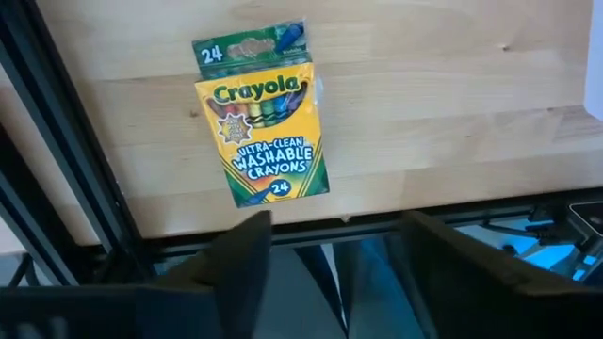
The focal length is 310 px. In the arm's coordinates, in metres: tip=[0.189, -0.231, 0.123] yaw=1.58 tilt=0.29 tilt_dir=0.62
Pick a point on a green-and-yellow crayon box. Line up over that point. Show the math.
Green-and-yellow crayon box: pixel (263, 115)
Going straight down, the gripper lands at: (293, 116)
Error right in the picture ≈ -0.018 m
Error up in the picture ≈ 0.002 m
Picture right, in the arm's axes = (cos(yaw), sin(yaw)) = (cos(1.58), sin(1.58)) = (-0.009, 1.000)
Picture up, in the arm's axes = (-sin(yaw), cos(yaw)) = (-1.000, -0.009)
Move = error right × picture right + error up × picture up = -0.018 × (-0.009, 1.000) + 0.002 × (-1.000, -0.009) = (-0.002, -0.018) m
New position = tip + move = (0.189, -0.231) + (-0.002, -0.018) = (0.187, -0.249) m
Distance to move = √((-0.002)² + (-0.018)²) = 0.018 m
Lined up to begin with (within 0.02 m)? 0.018 < 0.02, so yes
